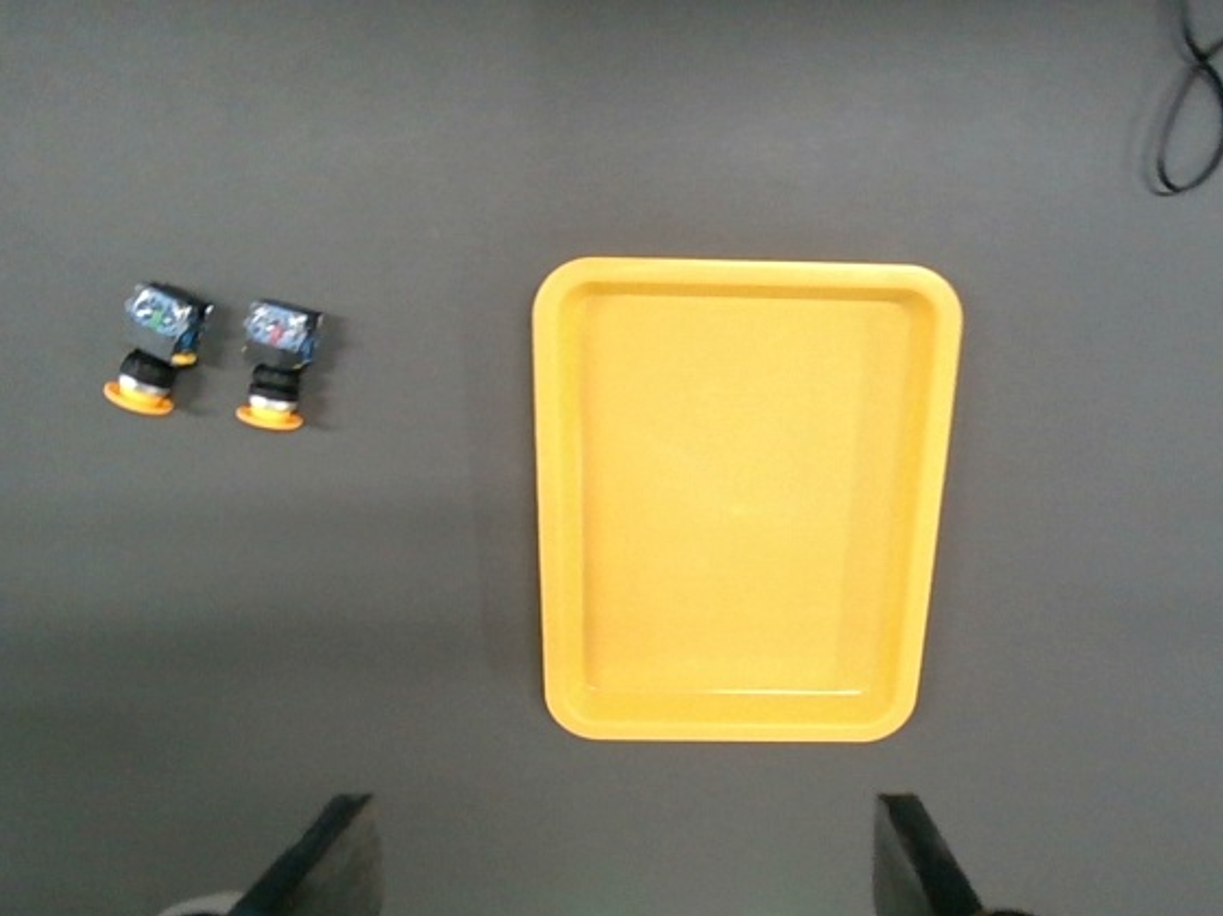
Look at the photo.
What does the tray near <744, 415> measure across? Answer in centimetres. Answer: approx. 26.4 cm
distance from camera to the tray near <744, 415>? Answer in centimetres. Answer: approx. 56.6 cm
